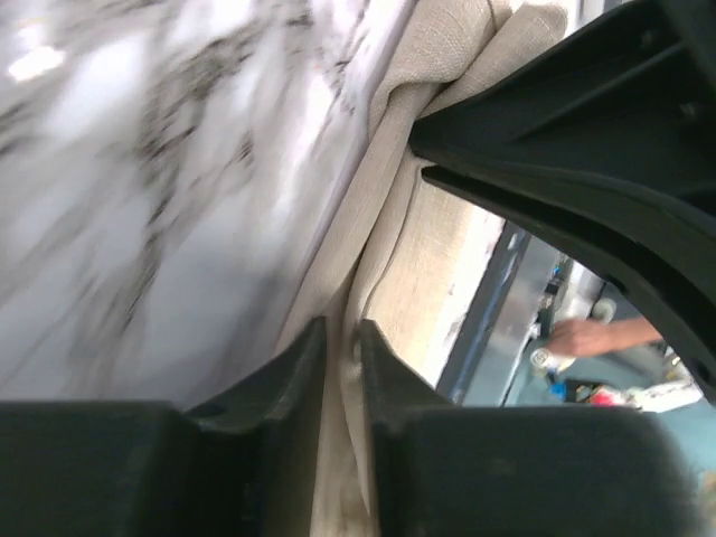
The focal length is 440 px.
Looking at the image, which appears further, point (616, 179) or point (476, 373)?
point (476, 373)

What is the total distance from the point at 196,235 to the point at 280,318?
4.6 cm

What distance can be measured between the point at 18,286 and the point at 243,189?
0.050 m

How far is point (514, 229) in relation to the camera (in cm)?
42.4

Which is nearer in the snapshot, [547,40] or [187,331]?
[187,331]

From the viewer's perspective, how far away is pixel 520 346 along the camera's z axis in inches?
32.26

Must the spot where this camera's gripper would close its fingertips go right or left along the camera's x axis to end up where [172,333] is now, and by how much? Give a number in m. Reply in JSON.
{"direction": "left", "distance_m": 0.038}

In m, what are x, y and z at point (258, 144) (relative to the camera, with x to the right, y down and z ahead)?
(-0.025, -0.031, 0.106)

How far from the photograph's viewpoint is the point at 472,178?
153mm

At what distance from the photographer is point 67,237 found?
2.96 inches

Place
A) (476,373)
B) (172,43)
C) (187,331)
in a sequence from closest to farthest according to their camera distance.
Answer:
(172,43) < (187,331) < (476,373)

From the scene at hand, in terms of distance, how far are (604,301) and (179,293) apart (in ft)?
3.888

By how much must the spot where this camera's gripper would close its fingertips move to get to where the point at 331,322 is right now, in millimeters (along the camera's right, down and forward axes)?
(-4, -1, 8)

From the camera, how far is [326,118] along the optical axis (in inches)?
4.92

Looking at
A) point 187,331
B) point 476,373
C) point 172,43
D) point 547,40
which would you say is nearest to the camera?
point 172,43

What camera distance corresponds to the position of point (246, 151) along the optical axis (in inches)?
4.08

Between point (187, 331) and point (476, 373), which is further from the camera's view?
point (476, 373)

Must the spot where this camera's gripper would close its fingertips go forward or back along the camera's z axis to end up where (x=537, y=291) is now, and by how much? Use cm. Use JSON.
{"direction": "forward", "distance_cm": 61.3}

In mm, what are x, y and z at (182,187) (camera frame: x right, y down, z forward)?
(-37, -18, 92)

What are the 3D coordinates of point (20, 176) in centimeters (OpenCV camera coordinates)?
(-5.2, -1.5, 6.6)

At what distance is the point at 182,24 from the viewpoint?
0.080m

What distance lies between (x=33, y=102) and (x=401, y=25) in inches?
4.49

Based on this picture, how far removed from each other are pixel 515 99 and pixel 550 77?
0.012 meters

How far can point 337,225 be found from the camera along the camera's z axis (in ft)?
0.479

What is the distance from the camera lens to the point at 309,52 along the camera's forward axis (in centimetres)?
11.0

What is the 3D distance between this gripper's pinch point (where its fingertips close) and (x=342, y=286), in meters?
0.016

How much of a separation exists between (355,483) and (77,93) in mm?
173
